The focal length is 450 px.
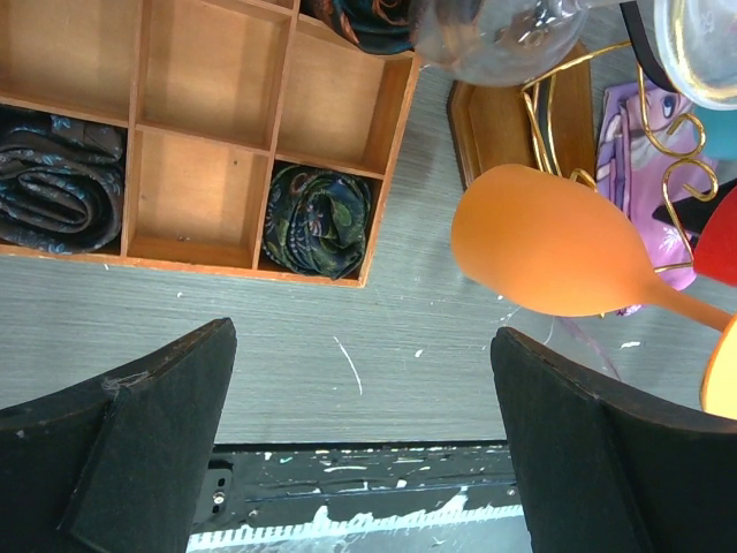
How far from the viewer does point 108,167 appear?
26.8 cm

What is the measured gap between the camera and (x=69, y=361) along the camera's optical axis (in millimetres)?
353

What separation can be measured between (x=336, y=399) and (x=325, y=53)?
31.4cm

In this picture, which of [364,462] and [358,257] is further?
[364,462]

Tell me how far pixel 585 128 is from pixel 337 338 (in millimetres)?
298

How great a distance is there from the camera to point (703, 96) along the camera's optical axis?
128mm

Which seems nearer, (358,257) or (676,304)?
(676,304)

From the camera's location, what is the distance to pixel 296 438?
45.9 cm

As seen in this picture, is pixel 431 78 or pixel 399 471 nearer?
pixel 431 78

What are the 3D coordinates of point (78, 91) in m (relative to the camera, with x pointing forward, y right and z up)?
(0.286, -0.186, 0.120)

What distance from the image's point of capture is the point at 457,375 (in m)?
0.50

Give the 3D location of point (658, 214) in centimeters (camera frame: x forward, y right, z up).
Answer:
(45.1, 29.2, 6.5)

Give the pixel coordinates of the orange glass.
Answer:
(559, 256)

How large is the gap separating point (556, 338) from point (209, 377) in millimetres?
484

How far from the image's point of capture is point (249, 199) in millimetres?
346

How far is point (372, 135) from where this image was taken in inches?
13.82

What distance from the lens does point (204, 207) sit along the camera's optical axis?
338 millimetres

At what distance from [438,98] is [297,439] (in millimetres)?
350
